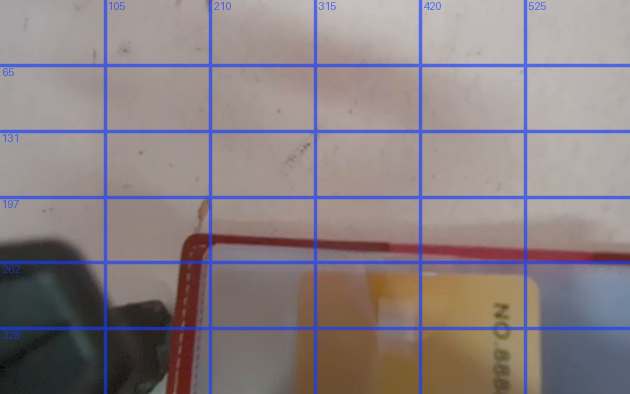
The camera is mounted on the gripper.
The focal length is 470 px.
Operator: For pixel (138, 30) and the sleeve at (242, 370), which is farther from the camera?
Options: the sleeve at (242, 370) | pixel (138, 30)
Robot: pixel (138, 30)
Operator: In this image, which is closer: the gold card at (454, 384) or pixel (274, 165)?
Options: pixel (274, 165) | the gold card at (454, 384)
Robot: the gold card at (454, 384)
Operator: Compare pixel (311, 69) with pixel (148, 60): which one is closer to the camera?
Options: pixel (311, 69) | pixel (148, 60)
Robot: pixel (311, 69)
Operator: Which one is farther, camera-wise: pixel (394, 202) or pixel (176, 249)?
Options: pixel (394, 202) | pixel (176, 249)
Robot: pixel (176, 249)
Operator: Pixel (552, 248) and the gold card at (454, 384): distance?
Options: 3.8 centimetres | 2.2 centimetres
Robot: 3.8 centimetres
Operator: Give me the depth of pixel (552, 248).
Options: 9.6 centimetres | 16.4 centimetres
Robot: 9.6 centimetres
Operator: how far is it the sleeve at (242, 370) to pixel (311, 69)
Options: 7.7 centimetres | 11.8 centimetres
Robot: 7.7 centimetres
